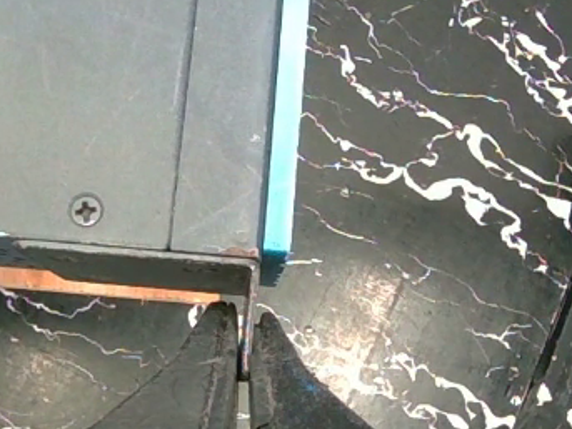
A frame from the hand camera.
Question: What's the straight distance from the surface at (x=522, y=142) over to the surface at (x=215, y=216), in millimeters?
Answer: About 430mm

Question: What's the straight distance from the surface at (x=267, y=246) over to the surface at (x=219, y=184), in millimeters?
Answer: About 13mm

Question: Quick one: depth of the surface at (x=522, y=142), in millimeters?
Answer: About 509mm

Question: am i right that the surface at (x=376, y=317) is further from camera than the surface at (x=267, y=246)
Answer: Yes

Question: From where the camera sits, does the surface at (x=404, y=92) lie nearer than the surface at (x=230, y=234)?
Answer: No

Question: How far away from the viewer does the surface at (x=219, y=184) sit, in millimeters?
Answer: About 122mm

